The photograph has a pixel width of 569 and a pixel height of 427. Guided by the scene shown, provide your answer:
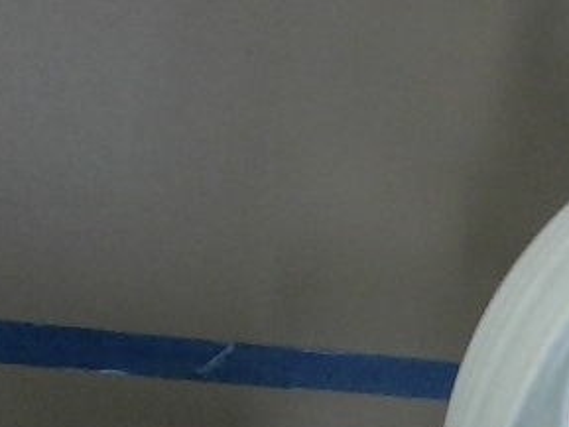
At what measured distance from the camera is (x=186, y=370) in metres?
0.233

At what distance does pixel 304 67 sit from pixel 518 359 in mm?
103

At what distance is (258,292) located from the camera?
0.229 meters

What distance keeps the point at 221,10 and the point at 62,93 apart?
41 millimetres

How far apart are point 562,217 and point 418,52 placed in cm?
7.4

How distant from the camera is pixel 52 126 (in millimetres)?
217

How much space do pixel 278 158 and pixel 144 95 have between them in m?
0.034

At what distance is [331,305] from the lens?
23.0 centimetres

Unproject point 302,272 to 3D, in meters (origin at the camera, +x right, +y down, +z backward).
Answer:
(0.005, 0.014, -0.228)

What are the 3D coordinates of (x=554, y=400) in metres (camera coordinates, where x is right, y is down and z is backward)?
(0.059, 0.041, -0.199)

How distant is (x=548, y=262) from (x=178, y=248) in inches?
4.11

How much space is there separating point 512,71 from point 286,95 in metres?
0.055

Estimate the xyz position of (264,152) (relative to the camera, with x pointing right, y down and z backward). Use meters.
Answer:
(-0.005, -0.015, -0.220)

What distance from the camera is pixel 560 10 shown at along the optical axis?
21.5 centimetres

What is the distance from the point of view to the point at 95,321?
0.751 feet

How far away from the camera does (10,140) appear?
217 mm

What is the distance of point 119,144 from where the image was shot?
218 millimetres

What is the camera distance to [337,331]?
23.2 cm
